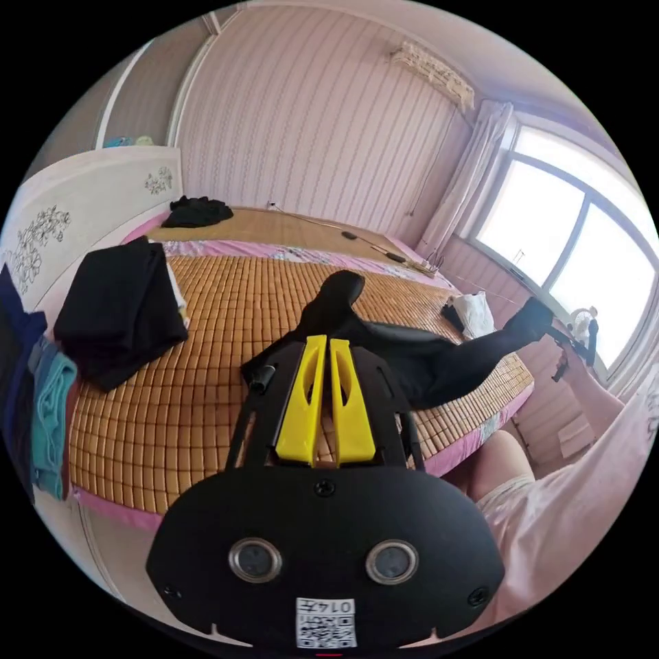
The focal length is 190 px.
Q: which is deeper pixel (355, 222) or pixel (351, 428)
A: pixel (355, 222)
Q: Distance of pixel (476, 329) from camera < 110cm? Reply YES or NO.
A: YES
Q: How do pixel (192, 341) and pixel (195, 254) compare, which is closer to the camera?
A: pixel (192, 341)
Q: Depth reading at pixel (290, 303)? Report lengths in cm. Just the number.
A: 51.5
Q: So how far away from us is pixel (501, 386) in this picture? Report lengths in cm. Just the number.
A: 53.6
